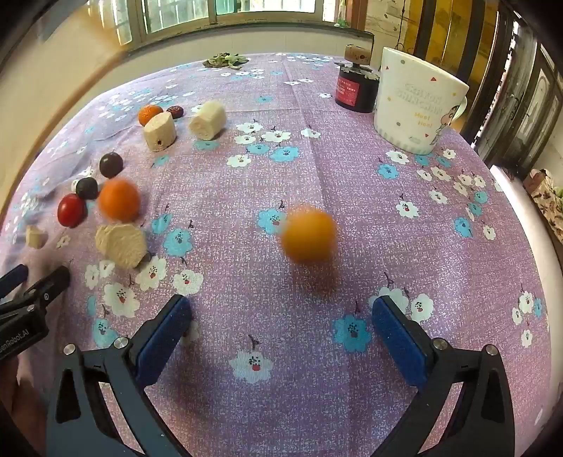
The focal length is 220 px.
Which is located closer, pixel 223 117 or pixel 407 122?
pixel 407 122

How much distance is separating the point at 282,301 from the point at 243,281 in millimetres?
25

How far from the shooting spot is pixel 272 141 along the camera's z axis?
19.3 cm

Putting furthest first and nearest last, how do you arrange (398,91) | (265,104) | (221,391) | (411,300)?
(265,104), (398,91), (411,300), (221,391)

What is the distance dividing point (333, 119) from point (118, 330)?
284 mm

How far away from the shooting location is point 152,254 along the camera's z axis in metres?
0.127

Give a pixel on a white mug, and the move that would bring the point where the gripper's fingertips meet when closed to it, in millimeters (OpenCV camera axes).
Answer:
[415, 102], offset (128, -162, 17)

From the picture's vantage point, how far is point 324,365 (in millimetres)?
93

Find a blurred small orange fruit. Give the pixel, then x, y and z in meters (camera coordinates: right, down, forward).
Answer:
(309,234), at (0.014, 0.000, 0.106)

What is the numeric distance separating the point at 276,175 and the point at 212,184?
5.1cm

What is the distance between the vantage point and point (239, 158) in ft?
0.586

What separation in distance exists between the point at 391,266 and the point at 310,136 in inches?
5.76

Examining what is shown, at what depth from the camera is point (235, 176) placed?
0.542 ft

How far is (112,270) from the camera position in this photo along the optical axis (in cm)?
11.7

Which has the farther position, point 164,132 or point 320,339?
point 164,132

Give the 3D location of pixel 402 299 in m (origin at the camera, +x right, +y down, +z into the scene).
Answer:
(0.074, 0.039, 0.111)

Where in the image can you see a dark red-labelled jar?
[355,88]

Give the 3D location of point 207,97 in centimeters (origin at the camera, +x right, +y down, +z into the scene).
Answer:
(-10.9, -20.8, 26.6)

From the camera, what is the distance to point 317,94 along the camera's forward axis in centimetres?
26.9

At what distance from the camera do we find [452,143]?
0.705 ft
